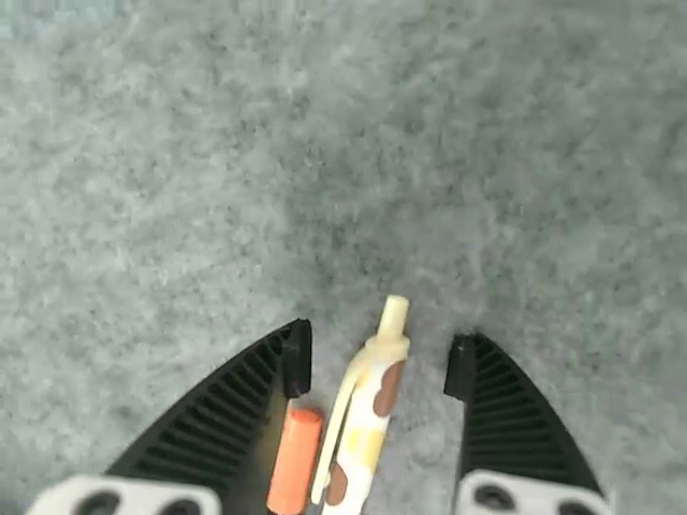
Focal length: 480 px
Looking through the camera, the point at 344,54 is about 11.5 cm away.
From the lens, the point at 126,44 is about 12.2 cm away.
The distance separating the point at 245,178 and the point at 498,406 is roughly 8.0 cm.
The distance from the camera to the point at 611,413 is 12.0 cm.
